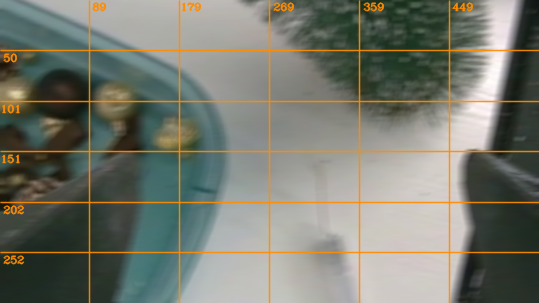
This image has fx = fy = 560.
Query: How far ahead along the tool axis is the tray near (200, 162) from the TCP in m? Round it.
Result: 0.14m.
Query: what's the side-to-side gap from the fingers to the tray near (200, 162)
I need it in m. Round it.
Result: Left: 0.08m.
